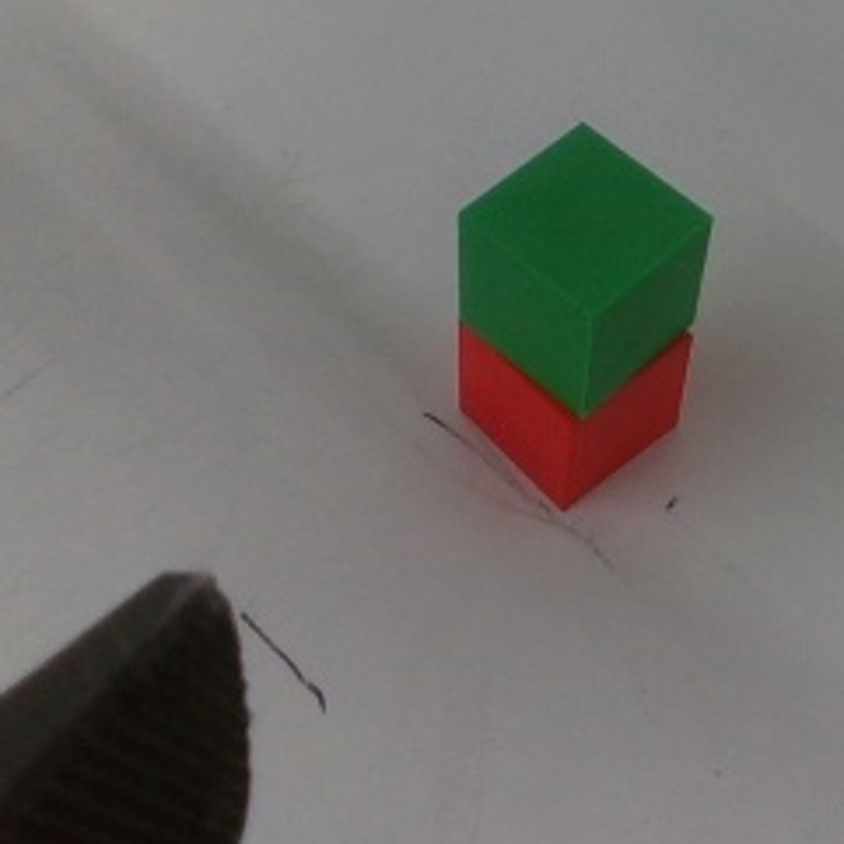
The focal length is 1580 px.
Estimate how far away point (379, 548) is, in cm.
47.2
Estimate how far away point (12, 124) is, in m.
0.566
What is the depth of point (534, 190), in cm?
43.4
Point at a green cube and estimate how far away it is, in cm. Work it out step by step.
Location: (583, 236)
Endpoints: (504, 356), (653, 174)
Size in pixels = √((653 - 504)² + (356 - 174)²) = 235 px
Physical size ≈ 6.7 cm
Depth = focal length · physical size / size in pixels = 1580 · 6.7 / 235 = 45.0 cm
